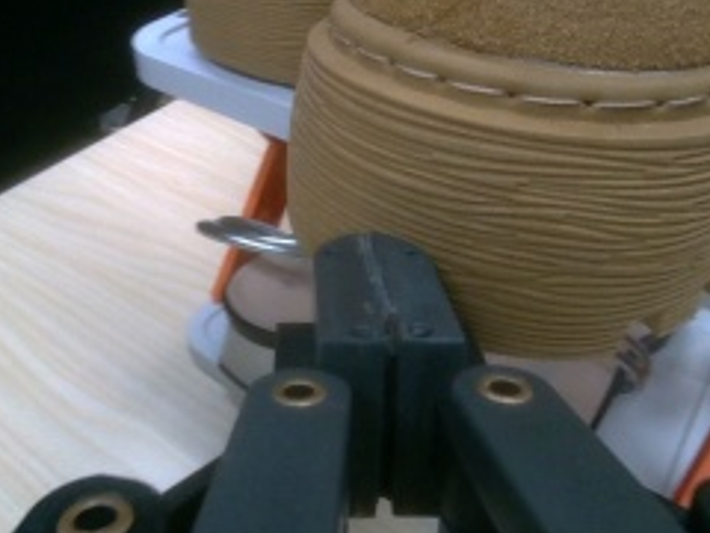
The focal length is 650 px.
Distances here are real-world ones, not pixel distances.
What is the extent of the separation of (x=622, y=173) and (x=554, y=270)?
0.017m

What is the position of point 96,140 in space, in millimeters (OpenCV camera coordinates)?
(-627, -305, 1503)

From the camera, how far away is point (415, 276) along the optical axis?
9.1 centimetres

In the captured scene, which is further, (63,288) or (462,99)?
(63,288)

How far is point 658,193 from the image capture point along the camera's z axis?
8.9cm

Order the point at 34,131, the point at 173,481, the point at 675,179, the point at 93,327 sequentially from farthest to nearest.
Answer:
the point at 34,131 > the point at 93,327 > the point at 173,481 > the point at 675,179

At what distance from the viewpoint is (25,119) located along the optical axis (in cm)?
128.8

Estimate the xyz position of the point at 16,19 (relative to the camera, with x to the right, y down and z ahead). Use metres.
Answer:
(-0.646, -0.472, 1.159)

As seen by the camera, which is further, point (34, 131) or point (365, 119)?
point (34, 131)

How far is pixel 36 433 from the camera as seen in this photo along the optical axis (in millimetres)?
298

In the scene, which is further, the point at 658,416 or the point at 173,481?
the point at 658,416

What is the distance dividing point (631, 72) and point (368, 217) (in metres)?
0.043

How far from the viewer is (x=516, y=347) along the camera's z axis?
108 millimetres

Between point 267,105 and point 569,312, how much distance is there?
0.123 metres

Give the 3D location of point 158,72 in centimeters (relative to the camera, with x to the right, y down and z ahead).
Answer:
(-6.8, -6.7, 21.5)

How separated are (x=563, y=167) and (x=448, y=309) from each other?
25 millimetres

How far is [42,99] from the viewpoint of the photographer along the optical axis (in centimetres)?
129.9

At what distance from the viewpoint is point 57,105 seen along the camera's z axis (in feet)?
4.389

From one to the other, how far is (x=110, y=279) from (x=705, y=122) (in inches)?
13.56

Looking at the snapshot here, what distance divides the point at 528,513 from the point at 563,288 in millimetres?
47

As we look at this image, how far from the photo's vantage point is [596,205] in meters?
0.089

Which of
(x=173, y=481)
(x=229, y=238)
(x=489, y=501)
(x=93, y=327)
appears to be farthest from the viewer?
(x=93, y=327)

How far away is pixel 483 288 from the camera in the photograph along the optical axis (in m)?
0.099
